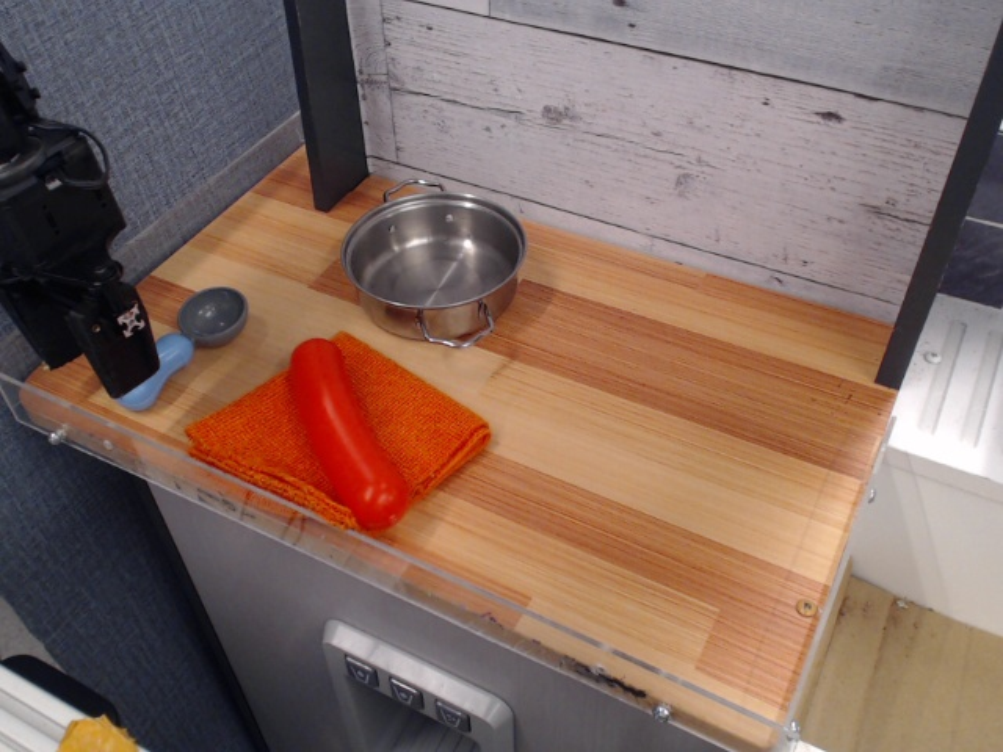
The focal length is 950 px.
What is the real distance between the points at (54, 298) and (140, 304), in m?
0.045
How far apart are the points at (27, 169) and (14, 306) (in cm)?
8.4
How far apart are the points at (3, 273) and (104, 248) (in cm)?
6.6
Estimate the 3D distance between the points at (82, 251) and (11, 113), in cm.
6.1
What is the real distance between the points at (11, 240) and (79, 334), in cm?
4.7
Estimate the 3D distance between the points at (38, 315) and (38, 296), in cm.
1.5
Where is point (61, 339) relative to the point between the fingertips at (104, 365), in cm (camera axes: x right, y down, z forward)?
-2.4, -1.3, 0.7
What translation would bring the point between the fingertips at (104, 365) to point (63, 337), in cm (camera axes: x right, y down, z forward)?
-2.3, -1.4, 0.8
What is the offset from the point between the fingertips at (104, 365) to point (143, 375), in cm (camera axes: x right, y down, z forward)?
2.5, 0.5, -1.8
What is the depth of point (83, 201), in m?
0.413
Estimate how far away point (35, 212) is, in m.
0.397
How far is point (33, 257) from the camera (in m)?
0.402
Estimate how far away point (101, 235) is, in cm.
42.3
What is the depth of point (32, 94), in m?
0.404
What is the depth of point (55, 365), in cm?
46.6
